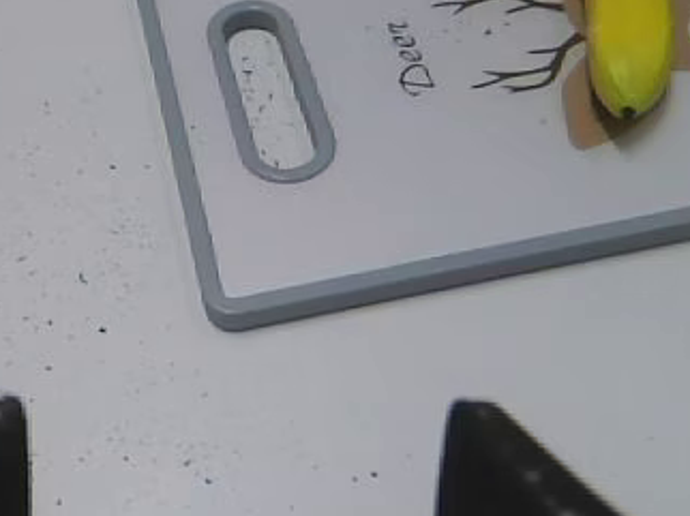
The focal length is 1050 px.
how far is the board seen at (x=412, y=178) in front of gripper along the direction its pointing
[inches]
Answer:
Roughly 11.4 inches.
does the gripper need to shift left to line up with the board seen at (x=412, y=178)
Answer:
No
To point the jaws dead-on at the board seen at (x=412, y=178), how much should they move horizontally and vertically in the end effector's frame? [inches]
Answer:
Right by 2.9 inches / down by 2.5 inches.
